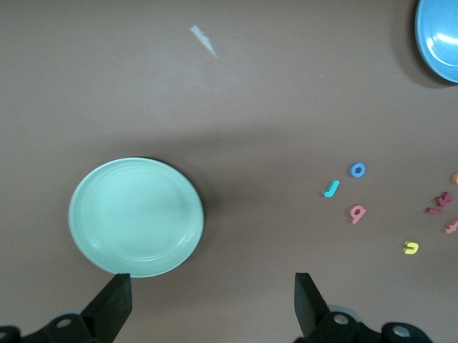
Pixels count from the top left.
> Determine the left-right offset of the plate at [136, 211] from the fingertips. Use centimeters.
14 left
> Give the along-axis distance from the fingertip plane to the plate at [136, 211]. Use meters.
0.28
